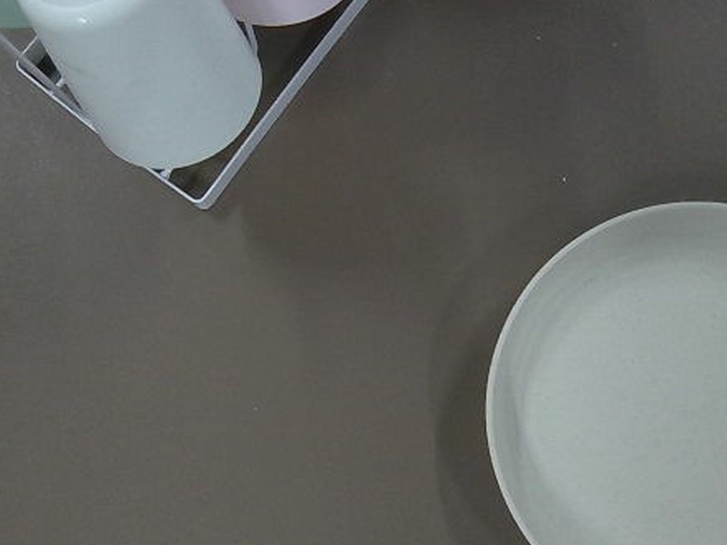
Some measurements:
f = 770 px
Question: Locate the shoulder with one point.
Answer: I'd need a view that shows the shoulder, and this one doesn't.

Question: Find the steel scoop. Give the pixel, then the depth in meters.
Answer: I'd need a view that shows the steel scoop, and this one doesn't.

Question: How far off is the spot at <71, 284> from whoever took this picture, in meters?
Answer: 0.407 meters.

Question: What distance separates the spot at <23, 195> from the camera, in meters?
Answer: 0.417 meters.

